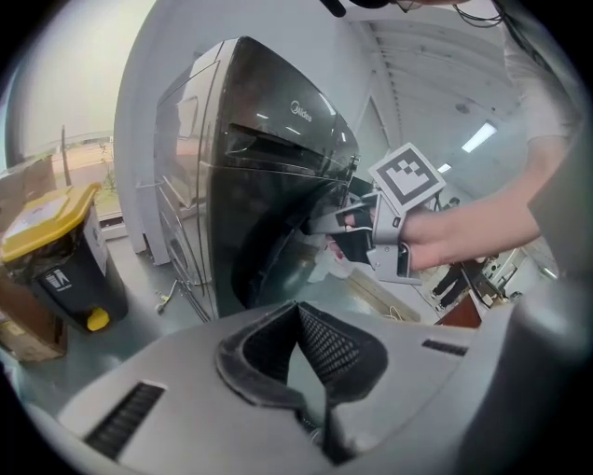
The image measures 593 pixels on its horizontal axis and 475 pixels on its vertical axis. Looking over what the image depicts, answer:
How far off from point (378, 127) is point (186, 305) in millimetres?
4550

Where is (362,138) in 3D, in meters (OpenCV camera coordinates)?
(1.374, -2.049, 2.429)

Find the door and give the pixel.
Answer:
(269, 249)

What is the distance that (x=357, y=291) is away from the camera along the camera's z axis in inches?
50.63

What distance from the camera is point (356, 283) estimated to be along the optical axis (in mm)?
1397

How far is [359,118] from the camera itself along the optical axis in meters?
1.622

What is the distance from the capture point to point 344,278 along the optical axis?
4.411 ft

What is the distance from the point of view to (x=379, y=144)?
10.940 feet

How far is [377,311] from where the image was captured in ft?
3.835

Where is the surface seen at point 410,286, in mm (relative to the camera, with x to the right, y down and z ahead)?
(1933, 833, 1971)

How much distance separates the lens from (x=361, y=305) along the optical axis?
1137 millimetres

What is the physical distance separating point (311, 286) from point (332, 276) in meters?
0.331

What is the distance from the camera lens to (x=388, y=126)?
2.755m

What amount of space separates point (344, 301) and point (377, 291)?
2.129 ft
